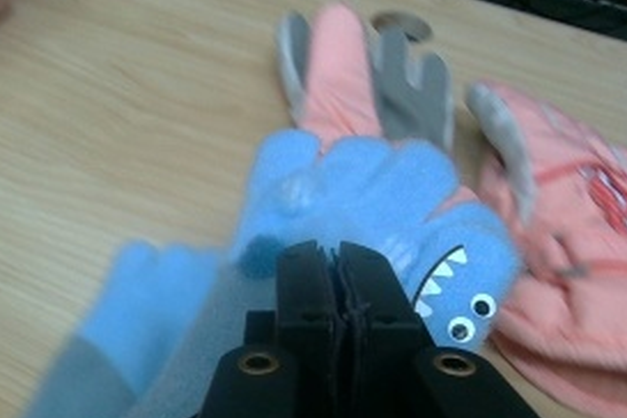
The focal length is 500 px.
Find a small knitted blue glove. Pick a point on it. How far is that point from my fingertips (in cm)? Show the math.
Where the fingertips would meet: pixel (316, 292), depth ≈ 11.2 cm
Small knitted blue glove: pixel (370, 194), depth ≈ 10.9 cm
Ahead = object depth - fingertip depth = 10.9 - 11.2 = -0.3 cm
Right of the fingertips ≈ 1.2 cm
Down from the fingertips ≈ -2.2 cm
Distance = √(ahead² + right² + down²) = √((-0.3)² + 1.2² + (-2.2)²) = 2.5 cm
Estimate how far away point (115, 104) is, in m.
0.31
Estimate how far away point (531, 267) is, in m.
0.22
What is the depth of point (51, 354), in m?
0.21
